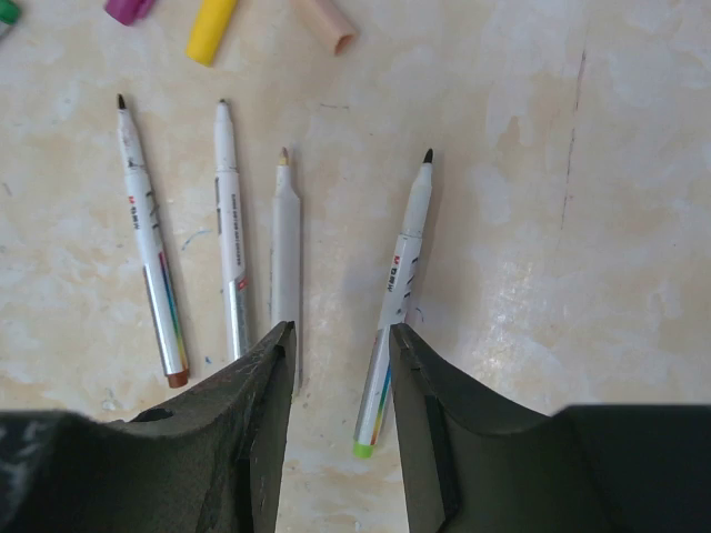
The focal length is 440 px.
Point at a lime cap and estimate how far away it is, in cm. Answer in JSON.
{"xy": [361, 450], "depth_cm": 19.9}
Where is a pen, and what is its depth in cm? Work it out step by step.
Location: (401, 277)
Edges: (362, 458), (428, 151)
Size in pixels = √((428 - 362)² + (458 - 151)²) = 314 px
Physical size ≈ 13.9 cm
Depth = focal length · physical size / size in pixels = 440 · 13.9 / 314 = 19.5 cm
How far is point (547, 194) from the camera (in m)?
0.171
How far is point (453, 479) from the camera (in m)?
0.062
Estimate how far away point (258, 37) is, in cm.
18.3
